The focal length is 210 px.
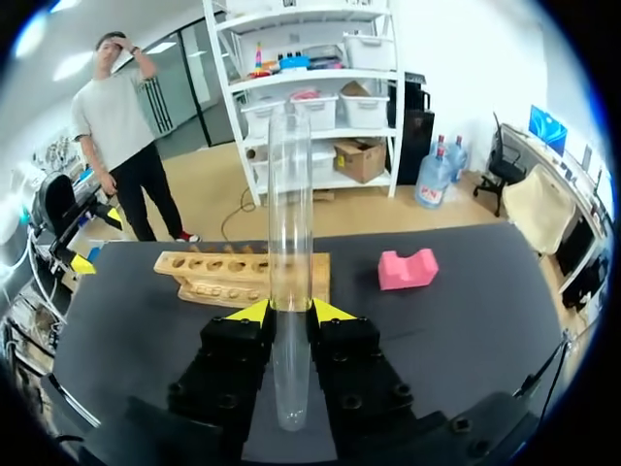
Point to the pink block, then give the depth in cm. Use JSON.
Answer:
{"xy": [408, 268], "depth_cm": 26.2}

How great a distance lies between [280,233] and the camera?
9.8 centimetres

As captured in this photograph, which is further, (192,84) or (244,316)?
(192,84)

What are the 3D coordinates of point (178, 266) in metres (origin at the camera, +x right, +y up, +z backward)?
(-0.167, -0.057, -0.249)

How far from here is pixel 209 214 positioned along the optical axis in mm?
1779

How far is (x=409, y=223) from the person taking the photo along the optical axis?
4.403 ft

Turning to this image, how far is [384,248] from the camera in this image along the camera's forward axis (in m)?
0.325

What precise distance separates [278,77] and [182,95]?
261.9 cm

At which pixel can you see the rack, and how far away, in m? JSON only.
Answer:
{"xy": [243, 274], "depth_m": 0.218}

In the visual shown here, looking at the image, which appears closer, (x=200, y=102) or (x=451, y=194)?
(x=451, y=194)

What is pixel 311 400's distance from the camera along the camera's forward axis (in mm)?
174

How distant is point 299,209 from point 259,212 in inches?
63.84

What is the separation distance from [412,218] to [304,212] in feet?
5.067

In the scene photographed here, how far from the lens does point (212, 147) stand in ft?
10.172

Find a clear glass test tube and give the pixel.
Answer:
[289,224]

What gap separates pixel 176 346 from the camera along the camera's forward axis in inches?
9.05

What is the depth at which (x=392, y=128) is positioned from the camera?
3.980 ft

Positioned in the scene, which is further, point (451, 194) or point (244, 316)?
point (451, 194)

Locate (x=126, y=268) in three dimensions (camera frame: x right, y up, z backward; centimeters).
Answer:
(-40.1, -10.0, -35.1)

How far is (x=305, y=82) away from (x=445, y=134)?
1.514 meters
